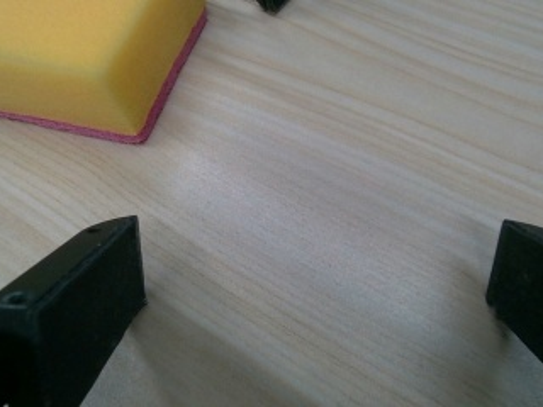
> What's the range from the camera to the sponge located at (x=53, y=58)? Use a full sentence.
The sponge located at (x=53, y=58) is at a depth of 10.2 cm.
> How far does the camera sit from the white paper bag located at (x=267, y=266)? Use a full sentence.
This photo doesn't show any white paper bag.
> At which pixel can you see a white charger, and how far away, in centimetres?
I don't see any white charger in this image.
